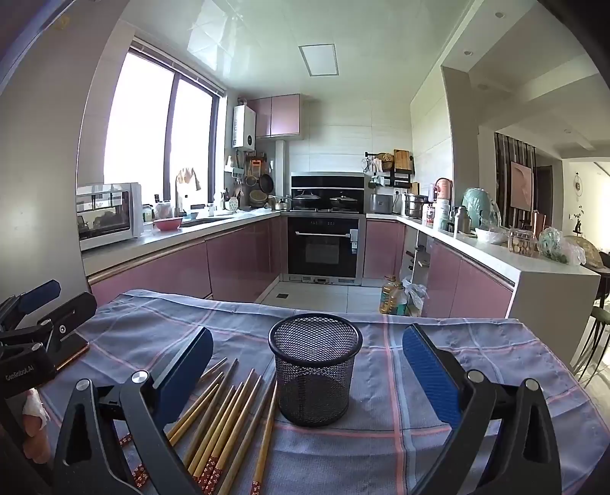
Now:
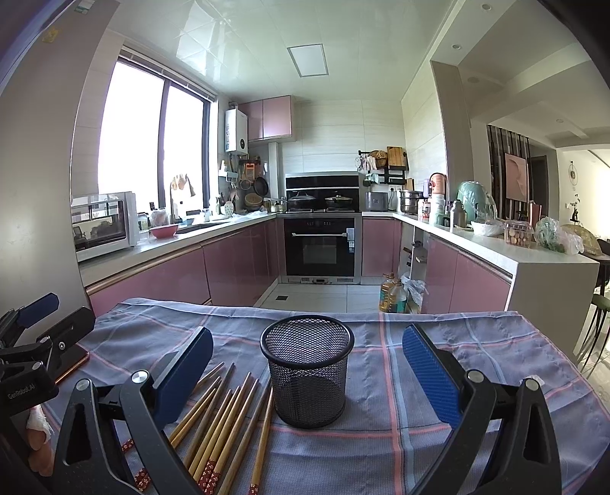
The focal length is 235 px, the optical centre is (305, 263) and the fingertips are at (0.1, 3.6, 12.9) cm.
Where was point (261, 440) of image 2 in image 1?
[264, 437]
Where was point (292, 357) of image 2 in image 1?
[300, 355]
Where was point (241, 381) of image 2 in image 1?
[244, 377]
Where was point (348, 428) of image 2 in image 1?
[351, 428]
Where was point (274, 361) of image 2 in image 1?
[282, 357]
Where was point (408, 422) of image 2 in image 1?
[410, 423]
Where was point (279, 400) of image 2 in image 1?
[284, 398]
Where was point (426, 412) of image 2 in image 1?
[428, 414]
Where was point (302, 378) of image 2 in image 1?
[309, 376]
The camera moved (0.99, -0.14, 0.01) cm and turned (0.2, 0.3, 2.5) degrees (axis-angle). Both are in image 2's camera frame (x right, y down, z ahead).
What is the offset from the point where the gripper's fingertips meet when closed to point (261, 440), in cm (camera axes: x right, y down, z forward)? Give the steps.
In image 1: (264, 437)
Lens distortion: too large to triangulate
Estimated depth ≈ 18.3 cm
Right of the camera ≈ -4.4 cm
Down from the camera ≈ 17.8 cm
Offset = (right, down, depth) - fingertips = (-4.4, 17.8, 18.3) - (0.1, 3.6, 12.9) = (-4.5, 14.2, 5.4) cm
Between the fingers? no
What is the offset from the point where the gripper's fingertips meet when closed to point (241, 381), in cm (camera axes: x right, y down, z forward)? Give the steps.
In image 1: (244, 377)
Lens distortion: too large to triangulate
Estimated depth ≈ 27.2 cm
Right of the camera ≈ -8.4 cm
Down from the camera ≈ 15.6 cm
Offset = (right, down, depth) - fingertips = (-8.4, 15.6, 27.2) - (0.1, 3.6, 12.9) = (-8.5, 12.0, 14.3) cm
Between the fingers? no
